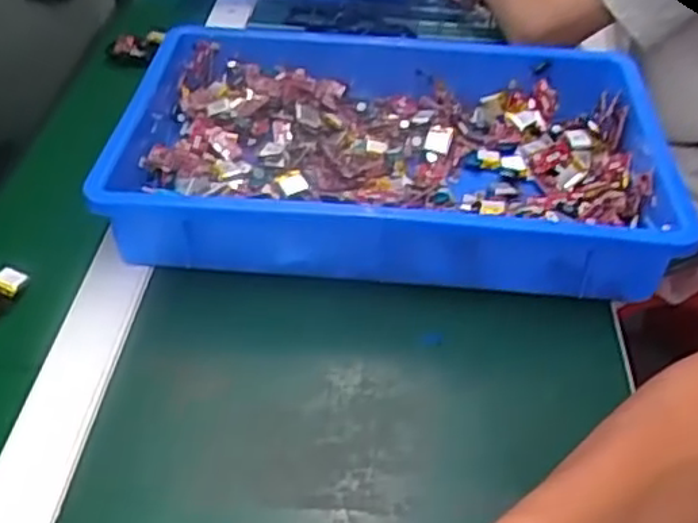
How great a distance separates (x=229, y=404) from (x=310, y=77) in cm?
30.6

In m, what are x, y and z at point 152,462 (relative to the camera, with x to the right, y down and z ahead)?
(-0.100, 0.102, 0.424)

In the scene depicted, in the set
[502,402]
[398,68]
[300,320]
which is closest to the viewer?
[502,402]

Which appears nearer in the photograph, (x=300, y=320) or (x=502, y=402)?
(x=502, y=402)

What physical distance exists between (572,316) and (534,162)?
148 mm

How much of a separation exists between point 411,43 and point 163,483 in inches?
16.20

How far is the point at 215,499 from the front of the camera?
41.3cm

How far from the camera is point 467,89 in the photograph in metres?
0.679

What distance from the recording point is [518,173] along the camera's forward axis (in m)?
0.633

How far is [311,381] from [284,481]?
0.235 feet

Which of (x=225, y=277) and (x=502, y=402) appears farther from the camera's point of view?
(x=225, y=277)

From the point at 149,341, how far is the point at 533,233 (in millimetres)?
234

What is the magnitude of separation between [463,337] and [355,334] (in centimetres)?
6.6

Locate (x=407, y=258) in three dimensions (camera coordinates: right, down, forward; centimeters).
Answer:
(3.7, -0.2, 52.6)

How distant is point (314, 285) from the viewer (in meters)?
0.545

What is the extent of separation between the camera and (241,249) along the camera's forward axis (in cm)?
52.5

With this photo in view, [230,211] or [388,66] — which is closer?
[230,211]

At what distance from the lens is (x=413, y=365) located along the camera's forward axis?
495mm

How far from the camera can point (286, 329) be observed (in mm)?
522

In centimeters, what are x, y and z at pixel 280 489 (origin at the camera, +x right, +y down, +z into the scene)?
(-3.4, 11.5, 42.2)

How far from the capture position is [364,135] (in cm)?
65.5

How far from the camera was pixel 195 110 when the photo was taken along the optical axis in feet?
2.151

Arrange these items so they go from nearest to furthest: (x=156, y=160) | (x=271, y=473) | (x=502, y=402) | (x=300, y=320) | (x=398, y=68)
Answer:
(x=271, y=473)
(x=502, y=402)
(x=300, y=320)
(x=156, y=160)
(x=398, y=68)
